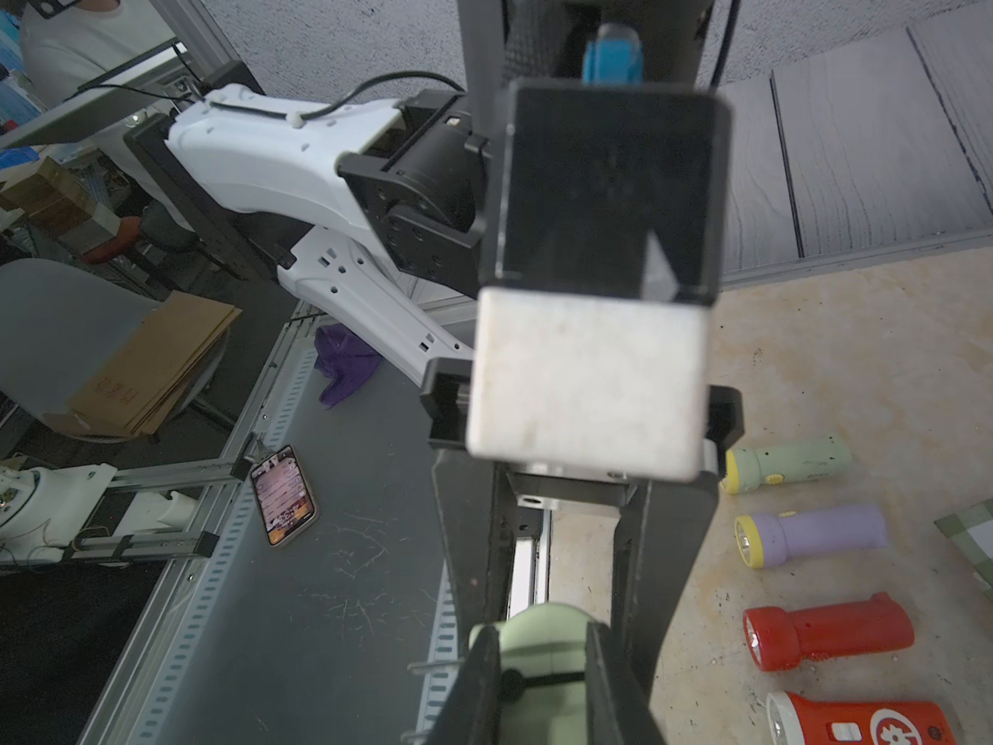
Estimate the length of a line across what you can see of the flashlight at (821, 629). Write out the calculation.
Physical span: about 12.7 cm
Endpoints: (747, 642), (907, 616)
Apparent span = sqrt((907 - 747)^2 + (642 - 616)^2) = 162 px
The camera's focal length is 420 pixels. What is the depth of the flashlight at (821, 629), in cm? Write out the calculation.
Depth = focal length * physical span / apparent span = 420 * 12.7 / 162 = 32.9 cm
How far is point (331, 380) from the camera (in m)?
0.713
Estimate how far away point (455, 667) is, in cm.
41.1
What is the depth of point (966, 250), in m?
0.522
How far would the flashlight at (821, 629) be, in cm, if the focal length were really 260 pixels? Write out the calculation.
Depth = focal length * physical span / apparent span = 260 * 12.7 / 162 = 20.4 cm
